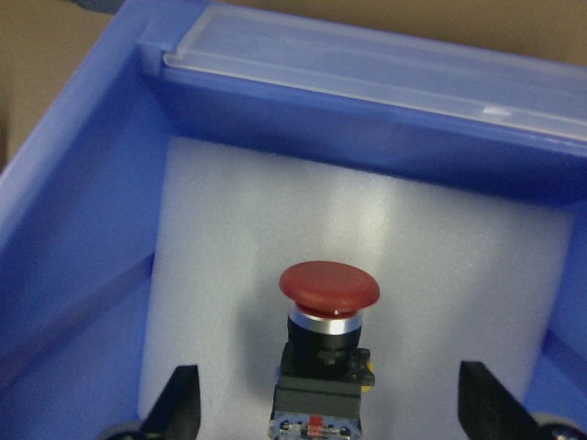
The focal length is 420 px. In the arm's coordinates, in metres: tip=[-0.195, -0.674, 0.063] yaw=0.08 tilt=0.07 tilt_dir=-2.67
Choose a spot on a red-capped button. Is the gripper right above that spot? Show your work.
Red-capped button: pixel (328, 289)
Going straight down, the gripper lands at: (327, 365)
Error right in the picture ≈ 0.000 m
Error up in the picture ≈ 0.031 m
Picture right, in the arm's axes = (cos(yaw), sin(yaw)) = (cos(0.08), sin(0.08)) = (0.997, 0.080)
Picture up, in the arm's axes = (-sin(yaw), cos(yaw)) = (-0.080, 0.997)
Move = error right × picture right + error up × picture up = 0.000 × (0.997, 0.080) + 0.031 × (-0.080, 0.997) = (-0.002, 0.031) m
Goal = tip + move = (-0.195, -0.674) + (-0.002, 0.031) = (-0.197, -0.643) m
Distance to move = √((-0.002)² + 0.031²) = 0.031 m
Lined up (within 0.02 m)? 0.031 ≥ 0.02, so no
